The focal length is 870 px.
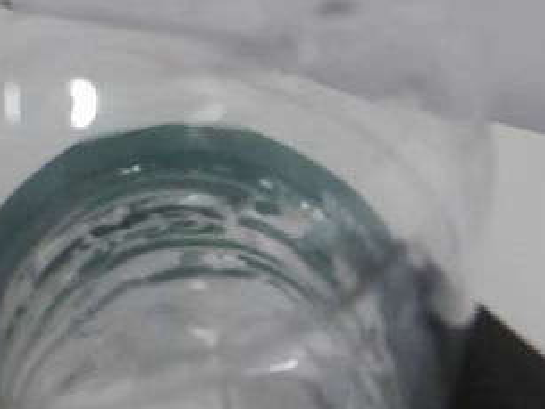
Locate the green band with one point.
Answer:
(184, 177)

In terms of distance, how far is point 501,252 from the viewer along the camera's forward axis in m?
0.325

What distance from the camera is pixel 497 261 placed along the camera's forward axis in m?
0.321

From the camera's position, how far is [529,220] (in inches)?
13.43

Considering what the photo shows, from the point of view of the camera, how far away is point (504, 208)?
1.138 ft

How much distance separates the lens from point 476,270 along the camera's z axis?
315mm

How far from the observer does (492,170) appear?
36.4 centimetres
